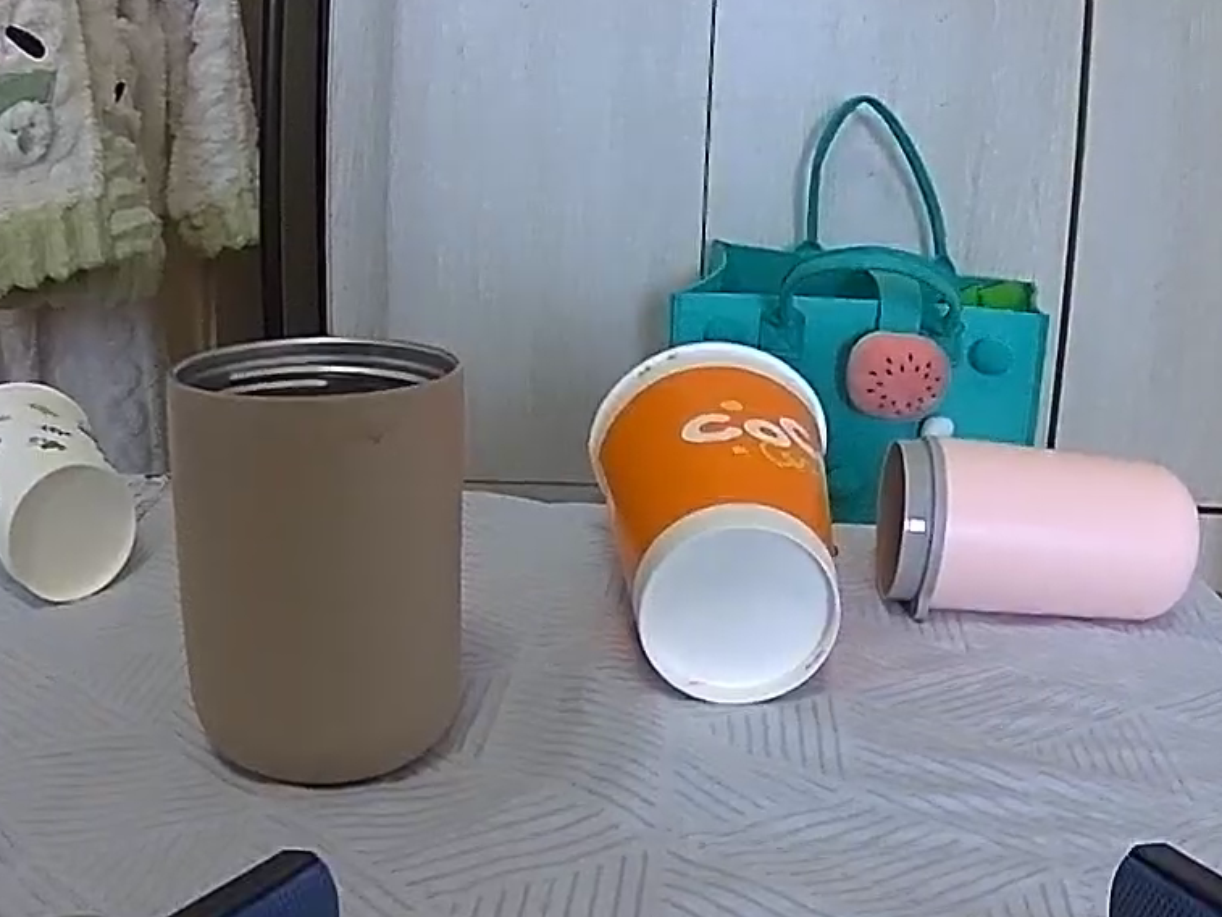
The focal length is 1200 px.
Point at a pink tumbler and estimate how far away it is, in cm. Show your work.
Position in the image: (1046, 514)
Endpoints: (1037, 618), (1041, 449)
Size in pixels = √((1041 − 1037)² + (618 − 449)²) = 169 px
Real size ≈ 6.0 cm
Depth = focal length × real size / size in pixels = 1200 × 6.0 / 169 = 42.6 cm
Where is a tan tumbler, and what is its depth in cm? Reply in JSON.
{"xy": [320, 562], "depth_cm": 26.5}
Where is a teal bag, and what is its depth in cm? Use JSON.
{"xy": [857, 334], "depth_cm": 89.5}
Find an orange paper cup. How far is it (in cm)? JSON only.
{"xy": [732, 514], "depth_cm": 33.6}
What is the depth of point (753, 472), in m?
0.359
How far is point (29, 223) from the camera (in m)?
0.722
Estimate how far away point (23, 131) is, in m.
0.700
